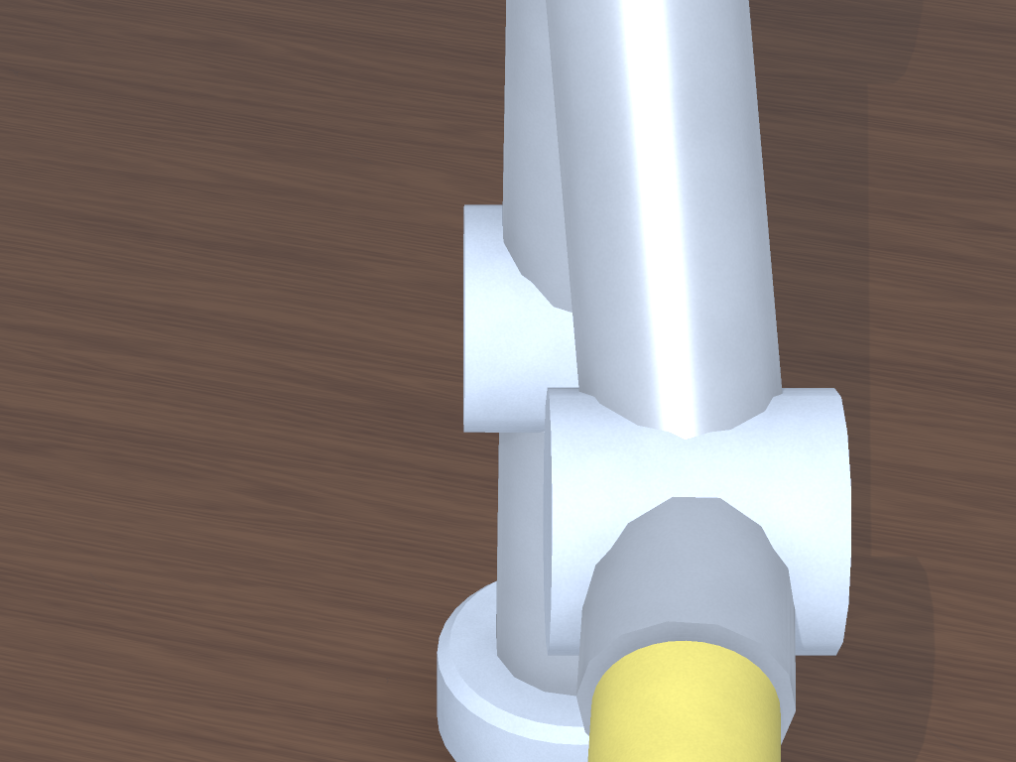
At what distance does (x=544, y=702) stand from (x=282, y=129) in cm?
42.9

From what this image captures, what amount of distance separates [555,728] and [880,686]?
0.436 ft

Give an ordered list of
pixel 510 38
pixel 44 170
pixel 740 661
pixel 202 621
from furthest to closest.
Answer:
pixel 44 170, pixel 202 621, pixel 510 38, pixel 740 661

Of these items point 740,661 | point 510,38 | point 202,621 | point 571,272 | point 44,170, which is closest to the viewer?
point 740,661

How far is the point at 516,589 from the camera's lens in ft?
3.484

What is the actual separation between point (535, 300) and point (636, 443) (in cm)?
15.1

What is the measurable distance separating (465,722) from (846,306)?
318mm

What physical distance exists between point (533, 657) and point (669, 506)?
244mm

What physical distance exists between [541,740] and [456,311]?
293 millimetres

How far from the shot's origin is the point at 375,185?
1394 millimetres

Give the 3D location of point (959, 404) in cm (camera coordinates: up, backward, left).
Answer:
(-0.9, -127.1, -17.2)

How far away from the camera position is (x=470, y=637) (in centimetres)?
109.9

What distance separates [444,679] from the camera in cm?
108.7

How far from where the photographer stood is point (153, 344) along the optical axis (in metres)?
1.296

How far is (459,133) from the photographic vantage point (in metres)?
1.429

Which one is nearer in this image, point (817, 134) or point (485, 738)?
point (485, 738)

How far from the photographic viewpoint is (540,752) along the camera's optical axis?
1.066m

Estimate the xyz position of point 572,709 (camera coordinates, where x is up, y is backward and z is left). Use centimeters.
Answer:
(-10.5, -107.0, -2.1)

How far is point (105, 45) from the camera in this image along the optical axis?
4.881 ft

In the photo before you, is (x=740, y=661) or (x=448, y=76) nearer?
(x=740, y=661)

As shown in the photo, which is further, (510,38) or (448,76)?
(448,76)

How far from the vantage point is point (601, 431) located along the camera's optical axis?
0.847 m

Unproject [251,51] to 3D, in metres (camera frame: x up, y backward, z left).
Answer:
(0.146, -1.485, 0.114)
